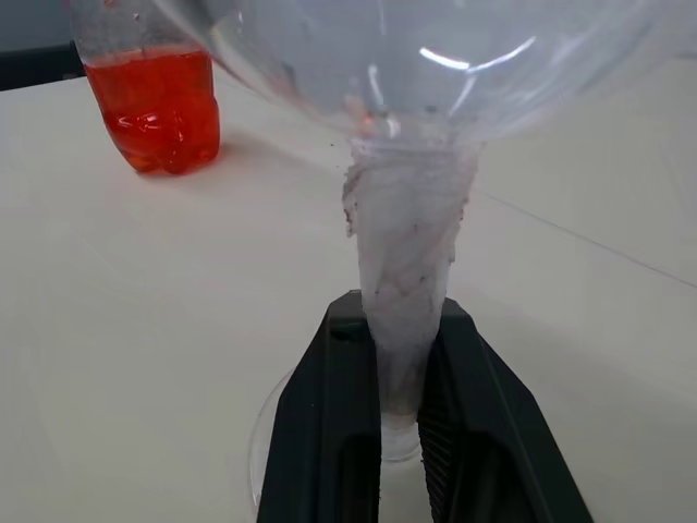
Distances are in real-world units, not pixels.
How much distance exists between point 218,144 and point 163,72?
5.7 centimetres

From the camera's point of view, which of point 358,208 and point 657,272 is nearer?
point 358,208

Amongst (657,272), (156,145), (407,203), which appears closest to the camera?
(407,203)

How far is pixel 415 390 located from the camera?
0.074 m

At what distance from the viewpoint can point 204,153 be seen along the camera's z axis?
0.272m

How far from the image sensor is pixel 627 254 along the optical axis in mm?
197

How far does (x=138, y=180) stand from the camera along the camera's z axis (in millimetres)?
279

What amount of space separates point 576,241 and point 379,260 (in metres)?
0.178

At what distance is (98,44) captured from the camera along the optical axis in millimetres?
220

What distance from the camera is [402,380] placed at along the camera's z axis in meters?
0.073

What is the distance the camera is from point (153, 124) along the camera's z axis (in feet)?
0.810

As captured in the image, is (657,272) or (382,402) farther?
(657,272)

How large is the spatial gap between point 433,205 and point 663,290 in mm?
169

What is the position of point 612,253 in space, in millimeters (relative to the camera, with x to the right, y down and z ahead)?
(123, -4, 198)

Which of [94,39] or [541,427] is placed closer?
[541,427]

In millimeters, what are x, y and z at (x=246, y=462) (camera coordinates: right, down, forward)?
(-28, 56, 119)

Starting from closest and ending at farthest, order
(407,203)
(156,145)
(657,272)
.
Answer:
(407,203)
(657,272)
(156,145)

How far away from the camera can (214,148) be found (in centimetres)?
27.8

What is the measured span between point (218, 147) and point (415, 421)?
0.250 meters

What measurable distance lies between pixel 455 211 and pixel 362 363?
0.086ft

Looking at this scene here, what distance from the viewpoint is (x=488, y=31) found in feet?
0.215

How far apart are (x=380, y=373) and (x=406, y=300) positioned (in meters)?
0.015

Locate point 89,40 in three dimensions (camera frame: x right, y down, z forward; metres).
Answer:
(-0.133, -0.115, 0.219)
